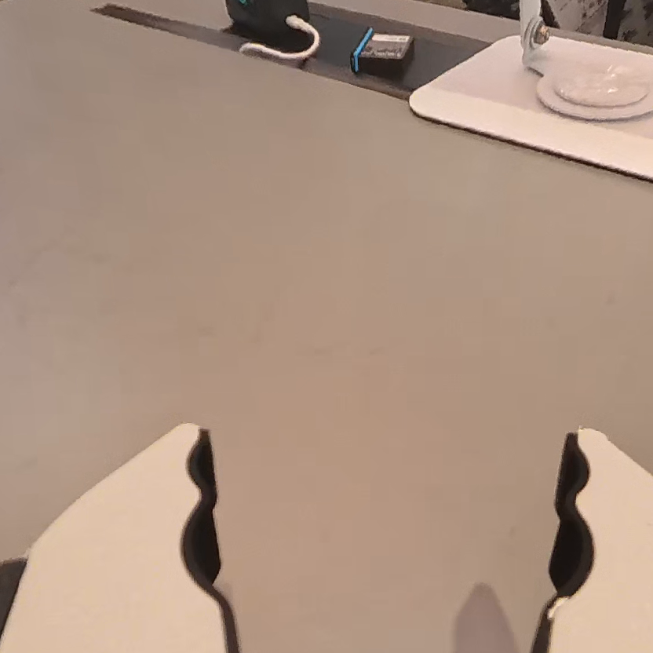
| larger camera distance the spot at pixel <1, 44> or the spot at pixel <308, 55> | the spot at pixel <1, 44> |
| larger camera distance the spot at pixel <408, 97> or the spot at pixel <110, 270> | the spot at pixel <408, 97> |
| larger camera distance the spot at pixel <545, 511> or the spot at pixel <457, 85> | the spot at pixel <457, 85> |
| estimated 3D distance, the spot at pixel <308, 55> to the spot at pixel <545, 511> | 47 cm |
| the spot at pixel <505, 143> distance to camera | 43 cm |
| est. distance the spot at pixel <1, 44> to the spot at pixel <457, 85> | 42 cm |
